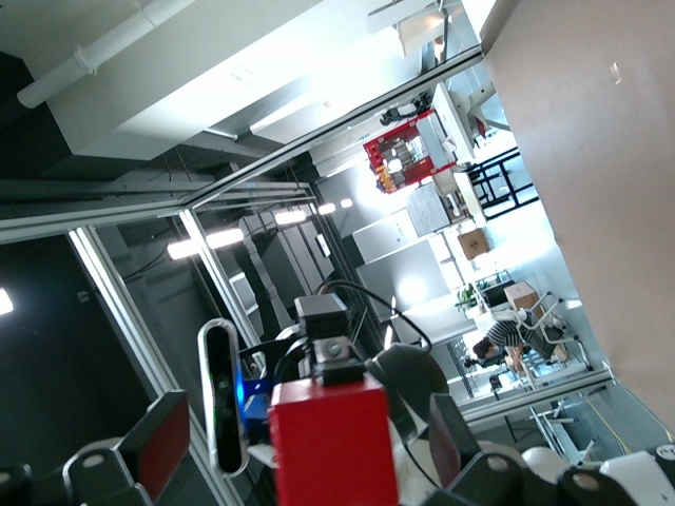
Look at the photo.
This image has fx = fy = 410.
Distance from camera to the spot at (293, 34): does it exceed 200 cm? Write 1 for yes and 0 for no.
1
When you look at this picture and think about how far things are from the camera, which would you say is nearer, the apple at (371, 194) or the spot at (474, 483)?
There isn't an apple in this view.
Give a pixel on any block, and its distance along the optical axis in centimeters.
(332, 443), 19 cm
